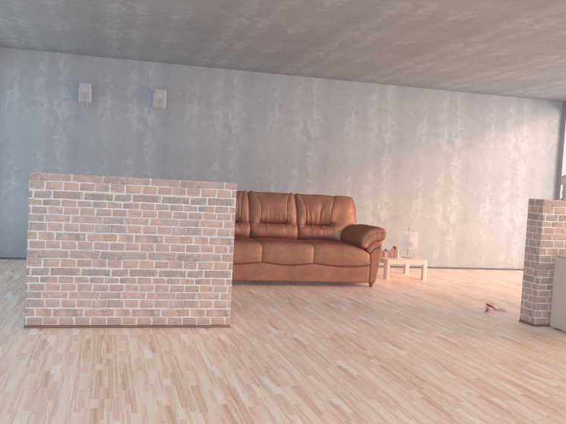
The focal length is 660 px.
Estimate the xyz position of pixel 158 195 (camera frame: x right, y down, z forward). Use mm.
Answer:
(-875, -118, 4667)

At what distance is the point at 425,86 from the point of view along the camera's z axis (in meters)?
8.94

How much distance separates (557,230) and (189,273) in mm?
3058

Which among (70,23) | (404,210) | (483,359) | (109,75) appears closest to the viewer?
(483,359)

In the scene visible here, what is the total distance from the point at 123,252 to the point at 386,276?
405 centimetres

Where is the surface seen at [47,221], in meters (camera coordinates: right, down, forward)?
(-1.59, 0.06, 4.49)

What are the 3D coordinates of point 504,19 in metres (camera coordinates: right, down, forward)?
(1.76, -1.53, 5.33)

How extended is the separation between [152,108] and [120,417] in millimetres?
5769

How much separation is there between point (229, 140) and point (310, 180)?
120 cm

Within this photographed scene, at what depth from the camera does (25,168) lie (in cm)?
785

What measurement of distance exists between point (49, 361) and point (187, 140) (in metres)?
4.91

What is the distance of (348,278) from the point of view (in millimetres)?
7115

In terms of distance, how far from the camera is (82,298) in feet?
15.0

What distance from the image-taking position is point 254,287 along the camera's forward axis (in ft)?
22.2

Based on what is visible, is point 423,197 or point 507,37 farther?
point 423,197

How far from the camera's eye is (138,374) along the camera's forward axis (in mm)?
3587

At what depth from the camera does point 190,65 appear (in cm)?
827

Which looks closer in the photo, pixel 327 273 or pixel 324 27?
pixel 324 27

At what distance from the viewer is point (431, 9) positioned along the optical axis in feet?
16.9

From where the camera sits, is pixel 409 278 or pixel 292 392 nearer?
pixel 292 392

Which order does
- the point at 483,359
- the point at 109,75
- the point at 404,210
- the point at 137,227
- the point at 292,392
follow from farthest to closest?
the point at 404,210 → the point at 109,75 → the point at 137,227 → the point at 483,359 → the point at 292,392

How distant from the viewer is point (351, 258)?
709cm

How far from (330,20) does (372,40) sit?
792 millimetres
